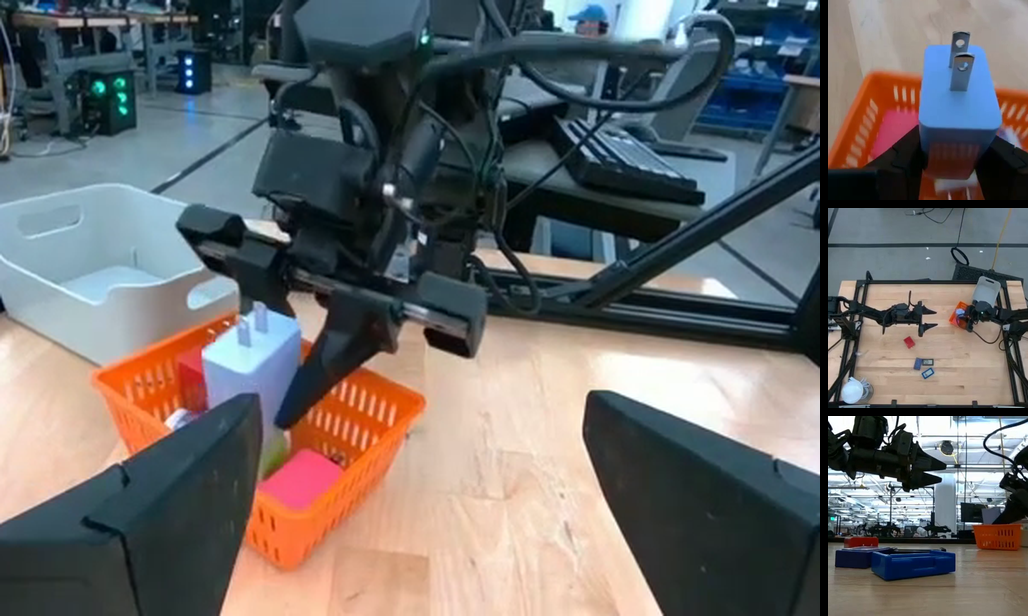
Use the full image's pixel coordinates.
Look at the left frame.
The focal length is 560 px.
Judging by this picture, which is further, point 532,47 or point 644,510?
point 532,47

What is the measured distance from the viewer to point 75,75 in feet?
13.168

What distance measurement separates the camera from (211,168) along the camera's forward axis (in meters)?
3.726

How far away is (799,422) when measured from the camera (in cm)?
44.8

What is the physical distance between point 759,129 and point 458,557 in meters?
6.165

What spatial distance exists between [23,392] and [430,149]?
307mm

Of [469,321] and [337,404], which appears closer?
[469,321]

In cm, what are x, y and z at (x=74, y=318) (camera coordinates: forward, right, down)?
(36.8, -23.4, 0.8)

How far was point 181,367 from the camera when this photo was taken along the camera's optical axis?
31.7 cm

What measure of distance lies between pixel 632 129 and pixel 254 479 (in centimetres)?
117.8

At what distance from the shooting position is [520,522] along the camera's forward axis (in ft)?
1.031

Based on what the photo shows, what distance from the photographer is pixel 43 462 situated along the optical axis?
0.977 feet

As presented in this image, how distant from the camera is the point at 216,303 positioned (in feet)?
1.242

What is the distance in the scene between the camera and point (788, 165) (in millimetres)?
483

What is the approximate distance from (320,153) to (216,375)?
0.113 metres

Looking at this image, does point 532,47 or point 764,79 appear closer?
point 532,47

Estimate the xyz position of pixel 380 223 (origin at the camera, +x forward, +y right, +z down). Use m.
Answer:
(0.289, -0.016, -0.044)

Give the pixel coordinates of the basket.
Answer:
(330, 448)
